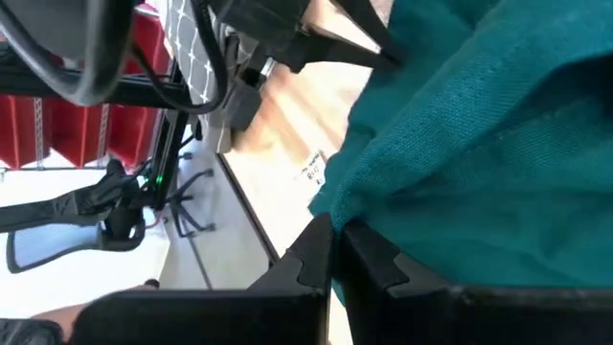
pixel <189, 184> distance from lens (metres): 2.5
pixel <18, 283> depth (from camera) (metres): 2.3
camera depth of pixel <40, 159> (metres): 2.1
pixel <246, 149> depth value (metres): 0.4
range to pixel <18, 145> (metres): 1.8
